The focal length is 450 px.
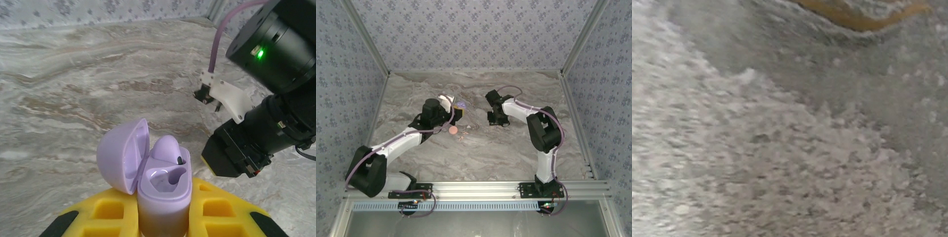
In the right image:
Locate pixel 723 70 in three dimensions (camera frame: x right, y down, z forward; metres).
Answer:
(-0.013, -0.009, 0.090)

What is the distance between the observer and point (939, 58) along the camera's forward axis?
0.087 metres

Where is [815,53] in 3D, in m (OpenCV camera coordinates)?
(0.005, -0.012, 0.088)

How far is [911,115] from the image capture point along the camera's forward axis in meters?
0.089

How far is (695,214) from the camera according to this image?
0.317ft

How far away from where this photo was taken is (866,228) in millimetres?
95

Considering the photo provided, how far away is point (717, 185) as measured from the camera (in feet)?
0.311

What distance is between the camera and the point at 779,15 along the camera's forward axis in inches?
3.44

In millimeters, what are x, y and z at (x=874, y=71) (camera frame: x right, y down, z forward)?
(16, -9, 88)

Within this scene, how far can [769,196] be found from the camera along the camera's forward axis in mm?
95

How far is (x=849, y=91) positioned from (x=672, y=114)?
0.037 m

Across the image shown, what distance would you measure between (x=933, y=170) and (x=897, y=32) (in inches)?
1.14

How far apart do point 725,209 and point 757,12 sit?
0.042 metres

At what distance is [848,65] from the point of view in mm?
88

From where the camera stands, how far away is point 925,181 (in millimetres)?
92

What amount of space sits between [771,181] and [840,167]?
15mm
